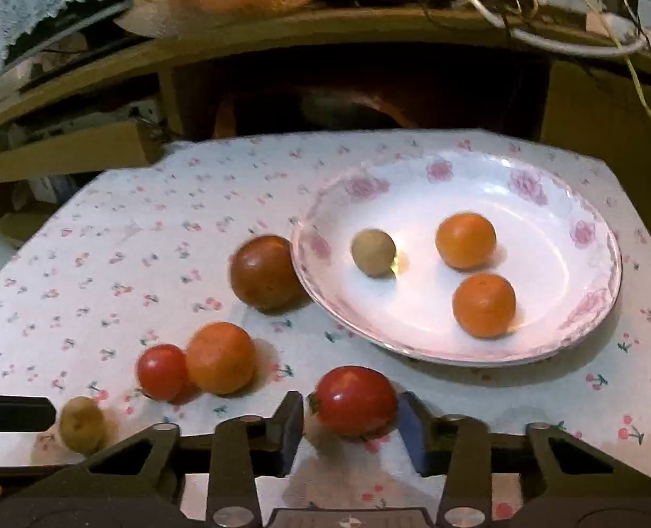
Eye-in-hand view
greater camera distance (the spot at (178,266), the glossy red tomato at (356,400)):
The spot at (178,266)
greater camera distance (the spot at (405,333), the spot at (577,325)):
The spot at (405,333)
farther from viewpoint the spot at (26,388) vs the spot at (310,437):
The spot at (26,388)
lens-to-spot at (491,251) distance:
20.0 centimeters
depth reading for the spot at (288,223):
28.1 centimeters
